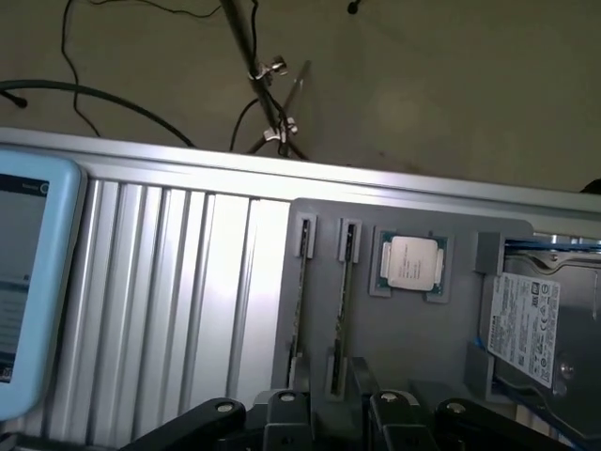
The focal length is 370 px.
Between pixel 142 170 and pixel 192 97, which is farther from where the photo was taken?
pixel 192 97

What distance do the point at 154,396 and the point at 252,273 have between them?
138 millimetres

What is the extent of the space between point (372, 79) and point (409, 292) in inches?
40.84

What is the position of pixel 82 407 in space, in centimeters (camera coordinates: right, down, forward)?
(-19.3, 15.7, 32.4)

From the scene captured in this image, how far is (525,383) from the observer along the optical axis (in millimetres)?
235

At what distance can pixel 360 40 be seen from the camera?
1193 mm

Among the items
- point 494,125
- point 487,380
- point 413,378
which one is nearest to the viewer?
point 487,380

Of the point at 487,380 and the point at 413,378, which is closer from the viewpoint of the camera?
the point at 487,380

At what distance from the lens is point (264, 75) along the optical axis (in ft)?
1.671

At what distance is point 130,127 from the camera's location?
3.928 ft

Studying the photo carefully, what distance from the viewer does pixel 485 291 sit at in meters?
0.298

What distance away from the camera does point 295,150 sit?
86.8 centimetres

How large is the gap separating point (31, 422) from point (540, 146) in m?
1.381

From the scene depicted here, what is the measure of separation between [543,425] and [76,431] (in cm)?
40.6

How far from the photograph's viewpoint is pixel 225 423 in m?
0.098

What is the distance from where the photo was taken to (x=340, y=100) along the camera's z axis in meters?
1.184

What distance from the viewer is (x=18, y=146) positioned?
0.329 m

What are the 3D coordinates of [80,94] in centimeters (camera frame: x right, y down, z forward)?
(-72.5, -44.7, 120.8)

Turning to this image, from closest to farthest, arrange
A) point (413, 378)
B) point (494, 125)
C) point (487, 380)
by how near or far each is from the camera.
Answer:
1. point (487, 380)
2. point (413, 378)
3. point (494, 125)

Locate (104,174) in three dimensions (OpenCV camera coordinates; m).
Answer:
(-0.174, -0.049, 0.327)

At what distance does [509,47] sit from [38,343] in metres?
1.434

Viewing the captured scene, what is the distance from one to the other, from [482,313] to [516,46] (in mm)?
1237

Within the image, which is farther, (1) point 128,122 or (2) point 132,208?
(1) point 128,122
